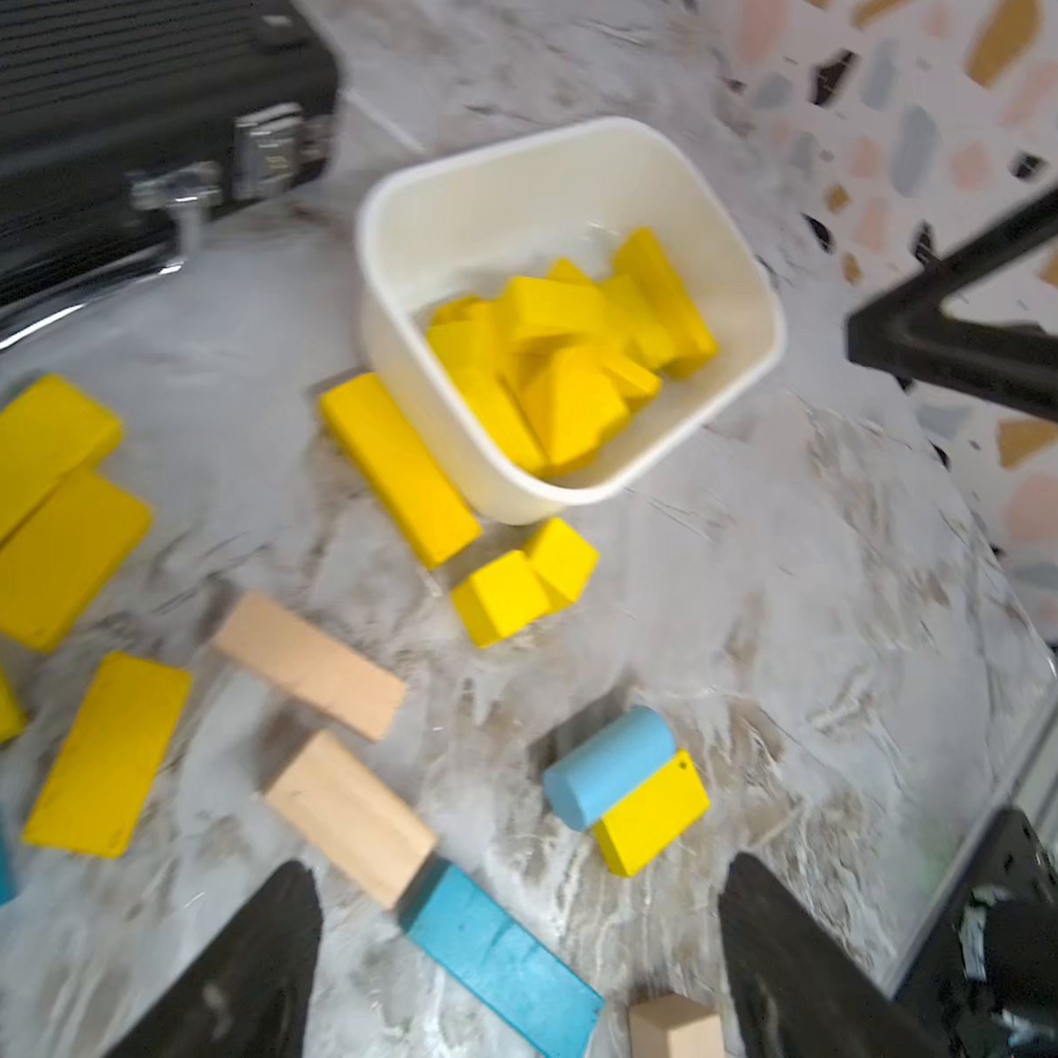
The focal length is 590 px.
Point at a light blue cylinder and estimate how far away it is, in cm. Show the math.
Position in the image: (629, 751)
Edges: (554, 809), (667, 724)
Size in pixels = sqrt((667 - 554)^2 + (809 - 724)^2) = 141 px
True size ≈ 6.6 cm
Distance = focal length * true size / size in pixels = 590 * 6.6 / 141 = 27.6 cm
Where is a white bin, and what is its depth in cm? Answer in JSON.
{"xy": [475, 218], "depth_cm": 32.1}
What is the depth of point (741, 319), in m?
0.380
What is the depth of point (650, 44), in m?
0.514
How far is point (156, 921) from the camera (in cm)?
20.5
